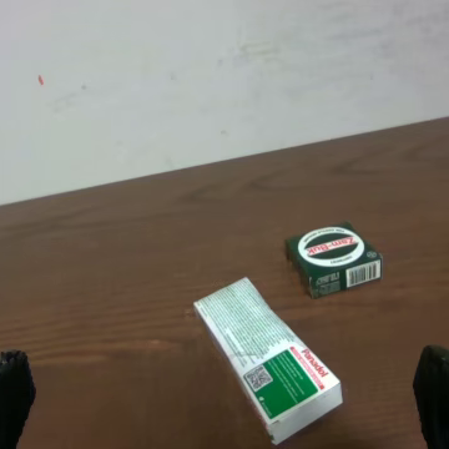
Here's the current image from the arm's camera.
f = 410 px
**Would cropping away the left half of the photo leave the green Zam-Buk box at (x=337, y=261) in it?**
yes

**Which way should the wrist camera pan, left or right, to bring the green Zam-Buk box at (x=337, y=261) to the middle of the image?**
right

